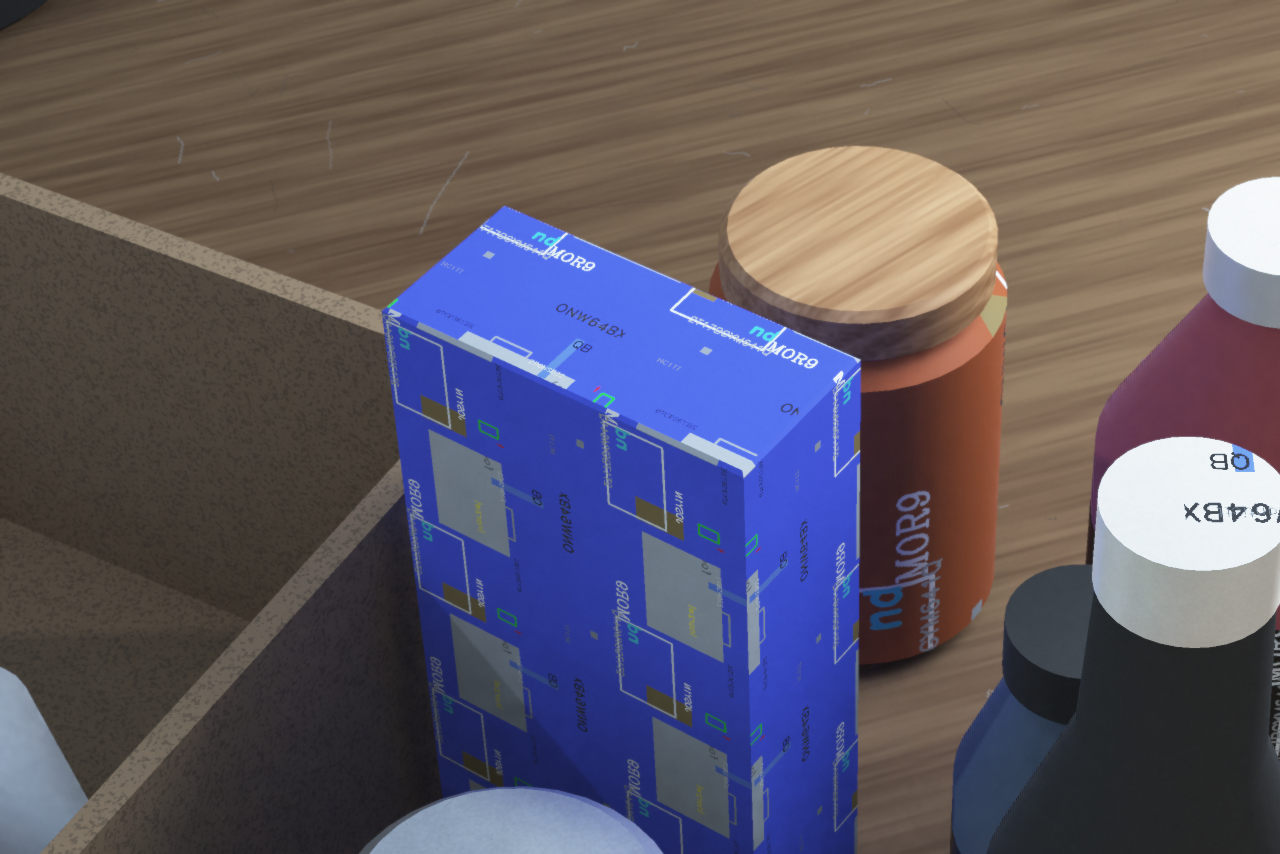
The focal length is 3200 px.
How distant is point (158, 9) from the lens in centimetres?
101.1

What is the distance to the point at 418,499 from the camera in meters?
0.645

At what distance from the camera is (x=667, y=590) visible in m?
0.610

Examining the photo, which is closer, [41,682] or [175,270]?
[175,270]

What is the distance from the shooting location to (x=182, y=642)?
0.802 m

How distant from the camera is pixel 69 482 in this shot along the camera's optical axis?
0.810 metres

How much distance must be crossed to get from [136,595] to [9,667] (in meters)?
0.038

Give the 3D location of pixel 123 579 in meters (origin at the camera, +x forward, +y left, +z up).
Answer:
(0.819, 0.132, -0.039)

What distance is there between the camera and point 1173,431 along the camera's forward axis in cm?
62.9

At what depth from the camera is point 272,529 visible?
2.544 ft

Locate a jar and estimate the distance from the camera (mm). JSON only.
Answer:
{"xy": [924, 352], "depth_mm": 725}

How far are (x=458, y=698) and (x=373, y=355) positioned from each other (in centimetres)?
8.3

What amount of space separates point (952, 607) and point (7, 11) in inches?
15.38

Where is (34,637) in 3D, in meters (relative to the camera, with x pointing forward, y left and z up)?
(0.805, 0.152, -0.053)

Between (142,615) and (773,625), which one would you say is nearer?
(773,625)

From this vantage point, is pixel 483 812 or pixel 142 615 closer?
pixel 483 812

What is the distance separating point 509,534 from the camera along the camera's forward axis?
632 millimetres

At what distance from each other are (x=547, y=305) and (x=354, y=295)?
0.299 m
